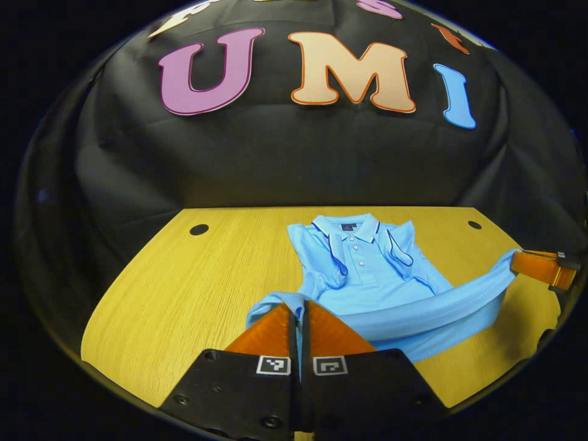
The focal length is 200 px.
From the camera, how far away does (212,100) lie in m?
0.35

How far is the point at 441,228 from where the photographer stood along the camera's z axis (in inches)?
16.33

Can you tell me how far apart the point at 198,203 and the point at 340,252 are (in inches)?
17.58

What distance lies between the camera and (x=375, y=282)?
28.6cm

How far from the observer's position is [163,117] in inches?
14.18

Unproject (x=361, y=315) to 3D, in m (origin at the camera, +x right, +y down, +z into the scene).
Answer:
(0.069, 0.113, 0.173)

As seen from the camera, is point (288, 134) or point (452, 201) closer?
point (288, 134)

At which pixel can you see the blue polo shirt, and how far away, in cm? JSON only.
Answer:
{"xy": [375, 275], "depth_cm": 29.7}

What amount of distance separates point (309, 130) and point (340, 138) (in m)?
0.08

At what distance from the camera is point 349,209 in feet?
1.74

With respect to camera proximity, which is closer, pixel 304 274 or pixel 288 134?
pixel 304 274

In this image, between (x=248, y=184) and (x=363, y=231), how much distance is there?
12.69 inches

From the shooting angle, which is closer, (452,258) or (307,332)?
(307,332)

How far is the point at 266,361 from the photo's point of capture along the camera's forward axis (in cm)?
6.1

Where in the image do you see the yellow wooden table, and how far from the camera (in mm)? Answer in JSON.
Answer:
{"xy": [198, 288], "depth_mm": 287}

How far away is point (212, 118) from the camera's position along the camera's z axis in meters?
0.38

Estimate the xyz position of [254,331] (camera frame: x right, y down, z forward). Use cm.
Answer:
(-2.4, 7.3, 9.5)

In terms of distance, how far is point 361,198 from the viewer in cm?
52.6

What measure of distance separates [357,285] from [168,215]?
59.6 cm

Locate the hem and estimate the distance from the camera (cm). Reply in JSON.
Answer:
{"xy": [437, 312], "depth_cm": 15.1}
